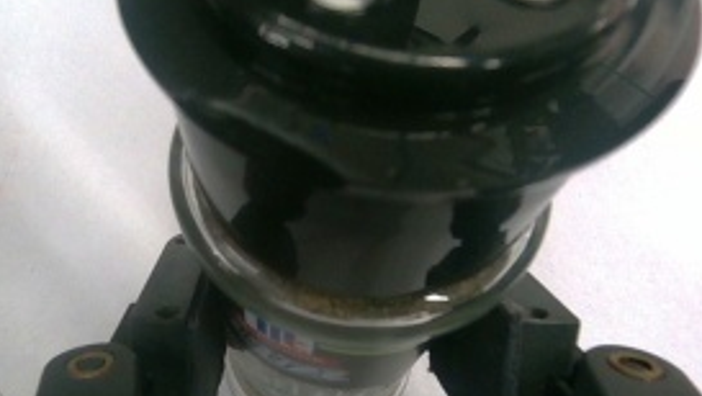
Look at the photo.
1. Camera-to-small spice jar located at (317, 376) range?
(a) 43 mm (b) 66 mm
b
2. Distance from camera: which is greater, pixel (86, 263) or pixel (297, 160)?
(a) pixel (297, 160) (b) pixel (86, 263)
b
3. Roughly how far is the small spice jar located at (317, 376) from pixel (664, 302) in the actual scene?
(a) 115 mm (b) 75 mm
a
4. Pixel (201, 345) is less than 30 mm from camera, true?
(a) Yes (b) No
b
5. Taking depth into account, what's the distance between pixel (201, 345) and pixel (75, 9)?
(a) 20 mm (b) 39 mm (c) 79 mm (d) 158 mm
d
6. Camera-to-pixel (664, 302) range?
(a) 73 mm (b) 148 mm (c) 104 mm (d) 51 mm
b
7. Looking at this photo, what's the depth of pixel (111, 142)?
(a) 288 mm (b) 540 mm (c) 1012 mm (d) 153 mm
d
